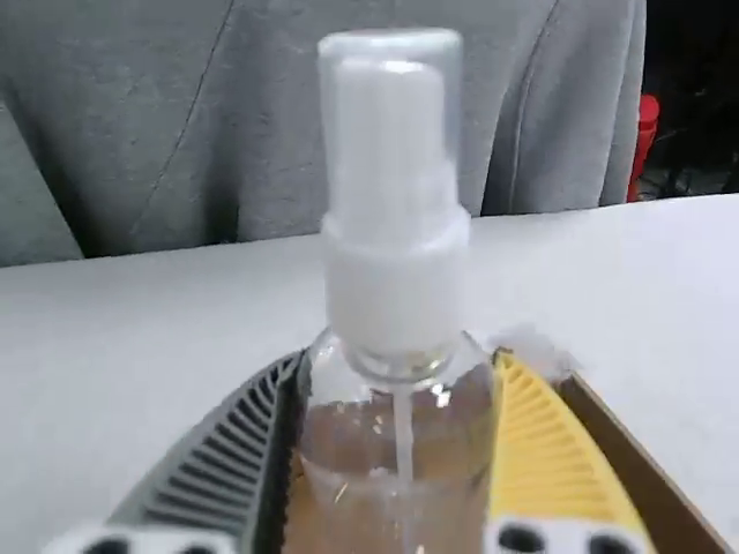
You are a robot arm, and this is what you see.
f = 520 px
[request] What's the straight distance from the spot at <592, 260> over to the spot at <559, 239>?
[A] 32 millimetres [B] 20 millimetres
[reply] [A] 32 millimetres
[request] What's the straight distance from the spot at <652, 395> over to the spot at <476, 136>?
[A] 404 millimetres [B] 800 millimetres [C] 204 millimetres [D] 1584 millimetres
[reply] [C] 204 millimetres
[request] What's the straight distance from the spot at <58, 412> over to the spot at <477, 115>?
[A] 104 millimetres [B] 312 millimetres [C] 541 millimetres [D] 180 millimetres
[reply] [B] 312 millimetres
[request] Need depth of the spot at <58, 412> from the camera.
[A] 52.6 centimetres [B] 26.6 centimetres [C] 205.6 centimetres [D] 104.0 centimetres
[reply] [B] 26.6 centimetres
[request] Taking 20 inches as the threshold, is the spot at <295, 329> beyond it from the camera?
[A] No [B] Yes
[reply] [A] No
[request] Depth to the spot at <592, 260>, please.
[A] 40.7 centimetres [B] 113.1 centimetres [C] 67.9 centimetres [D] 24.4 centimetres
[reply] [A] 40.7 centimetres
